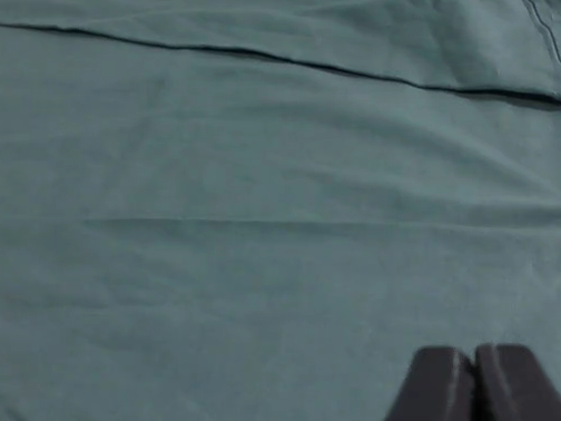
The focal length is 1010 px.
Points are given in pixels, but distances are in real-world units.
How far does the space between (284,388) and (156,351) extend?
0.147ft

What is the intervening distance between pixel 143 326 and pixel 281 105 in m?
0.14

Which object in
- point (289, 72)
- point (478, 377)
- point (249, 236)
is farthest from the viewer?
point (289, 72)

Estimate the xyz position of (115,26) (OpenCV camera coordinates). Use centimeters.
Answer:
(-7.8, -8.8, 49.8)

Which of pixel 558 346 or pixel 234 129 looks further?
pixel 234 129

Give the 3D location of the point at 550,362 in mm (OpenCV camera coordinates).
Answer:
(84, 48, 311)

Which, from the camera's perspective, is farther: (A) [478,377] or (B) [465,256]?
(B) [465,256]

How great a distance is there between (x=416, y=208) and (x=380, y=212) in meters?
0.01

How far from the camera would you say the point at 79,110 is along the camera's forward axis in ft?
1.46

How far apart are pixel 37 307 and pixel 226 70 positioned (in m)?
0.15

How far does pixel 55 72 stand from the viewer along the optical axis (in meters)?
0.47

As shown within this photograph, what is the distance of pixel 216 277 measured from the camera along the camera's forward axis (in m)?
0.35

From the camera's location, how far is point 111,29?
497mm

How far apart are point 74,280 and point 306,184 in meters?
0.09

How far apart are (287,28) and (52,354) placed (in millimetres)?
211

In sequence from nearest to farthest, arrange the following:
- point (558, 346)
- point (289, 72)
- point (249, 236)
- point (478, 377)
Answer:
point (478, 377)
point (558, 346)
point (249, 236)
point (289, 72)

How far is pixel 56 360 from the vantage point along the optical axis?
1.094 ft

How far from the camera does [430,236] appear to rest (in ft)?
1.19

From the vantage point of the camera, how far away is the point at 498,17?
48.3 cm

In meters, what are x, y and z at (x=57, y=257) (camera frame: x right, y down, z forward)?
(-0.077, 0.016, 0.372)

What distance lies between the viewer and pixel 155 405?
313 millimetres

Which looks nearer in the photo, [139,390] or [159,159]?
[139,390]

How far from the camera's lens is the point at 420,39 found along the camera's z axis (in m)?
0.47
